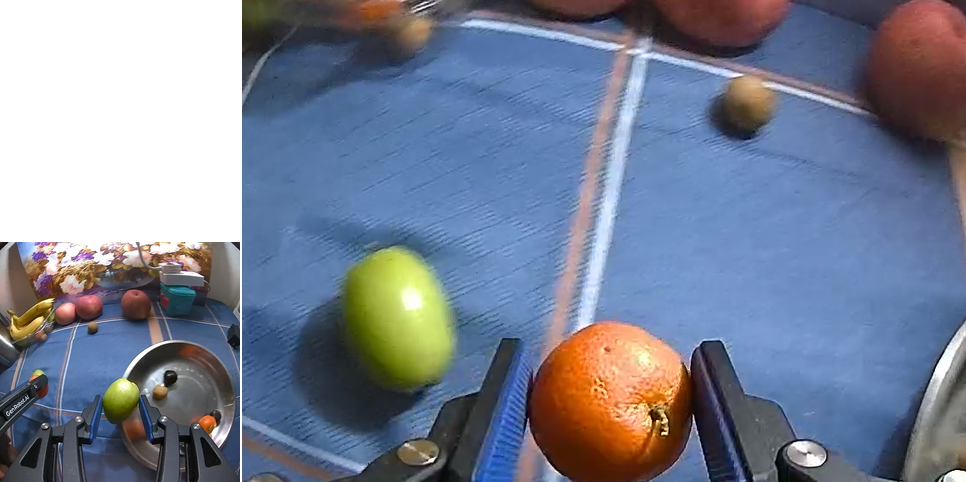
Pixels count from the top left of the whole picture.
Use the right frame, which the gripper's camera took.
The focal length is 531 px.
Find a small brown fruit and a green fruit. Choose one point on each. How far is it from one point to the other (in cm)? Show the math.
Small brown fruit: pixel (748, 104), depth ≈ 23.6 cm
Green fruit: pixel (396, 332), depth ≈ 15.8 cm
Gap across the image ≈ 16.0 cm
Depth gap = 23.6 - 15.8 = 7.8 cm
Total distance = √(gap across the image² + depth gap²) = √(16.0² + 7.8²) = 17.8 cm
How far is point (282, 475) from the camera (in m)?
0.153
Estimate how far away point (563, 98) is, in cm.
24.5
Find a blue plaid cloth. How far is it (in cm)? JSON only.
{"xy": [769, 211], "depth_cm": 22.9}
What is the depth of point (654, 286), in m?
0.208
